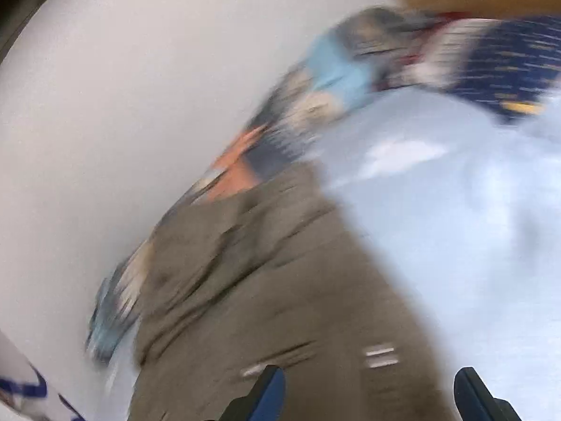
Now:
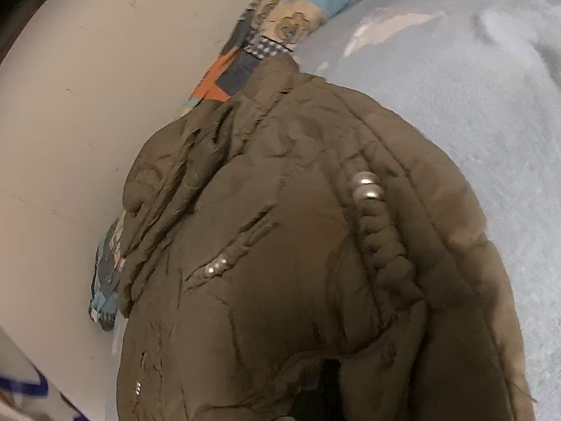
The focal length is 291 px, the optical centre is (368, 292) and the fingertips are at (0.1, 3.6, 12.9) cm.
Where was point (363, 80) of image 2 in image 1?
[377, 221]
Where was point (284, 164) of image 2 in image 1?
[315, 311]
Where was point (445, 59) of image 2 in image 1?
[443, 216]
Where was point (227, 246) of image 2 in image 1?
[265, 358]
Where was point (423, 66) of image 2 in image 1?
[426, 221]
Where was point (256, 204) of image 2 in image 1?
[291, 334]
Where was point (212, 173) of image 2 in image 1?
[241, 277]
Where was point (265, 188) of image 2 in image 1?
[298, 324]
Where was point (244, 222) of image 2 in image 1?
[280, 345]
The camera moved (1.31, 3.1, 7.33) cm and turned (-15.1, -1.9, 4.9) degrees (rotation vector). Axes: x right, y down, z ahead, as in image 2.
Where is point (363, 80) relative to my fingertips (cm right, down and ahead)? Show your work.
Match in image 1: (377, 221)
Lens distortion: too large to triangulate
Depth by eye ≈ 21.9 cm
Right of the camera ≈ -0.4 cm
Down from the camera ≈ -19.7 cm
From the fingertips = (right, down, depth) - fingertips = (-0.4, -19.7, 21.9) - (0.1, 3.6, 12.9) = (-0.5, -23.3, 9.0) cm
Would the fingertips close on that exact spot? no
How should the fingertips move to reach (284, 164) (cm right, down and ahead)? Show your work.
Match in image 1: (315, 311)
Lens distortion: too large to triangulate
Depth by eye ≈ 15.0 cm
Right of the camera ≈ -4.8 cm
Down from the camera ≈ -7.3 cm
From the fingertips = (right, down, depth) - fingertips = (-4.8, -7.3, 15.0) - (0.1, 3.6, 12.9) = (-4.9, -10.9, 2.1) cm
Would the fingertips close on that exact spot? no
